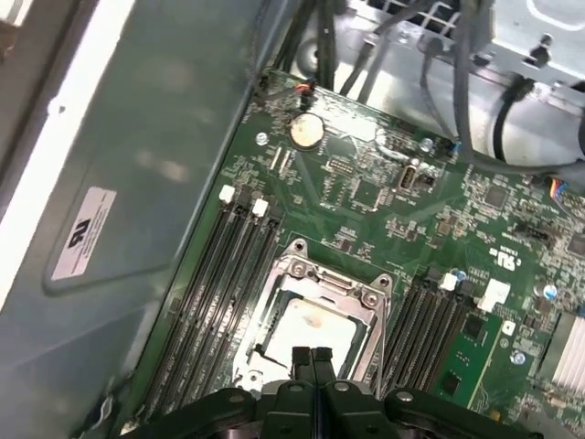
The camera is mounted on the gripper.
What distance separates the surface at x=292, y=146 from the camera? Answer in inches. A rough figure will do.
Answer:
approx. 9 inches
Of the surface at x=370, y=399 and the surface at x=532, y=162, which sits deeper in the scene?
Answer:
the surface at x=532, y=162
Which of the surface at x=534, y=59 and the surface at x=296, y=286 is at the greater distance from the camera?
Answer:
the surface at x=296, y=286
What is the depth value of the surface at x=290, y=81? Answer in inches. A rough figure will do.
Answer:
approx. 9 inches
